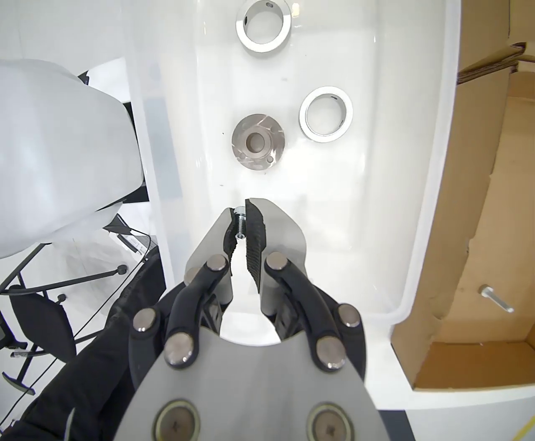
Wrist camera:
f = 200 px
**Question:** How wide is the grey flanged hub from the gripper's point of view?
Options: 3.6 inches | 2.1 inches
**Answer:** 2.1 inches

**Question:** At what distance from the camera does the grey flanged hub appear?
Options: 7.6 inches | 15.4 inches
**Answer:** 7.6 inches

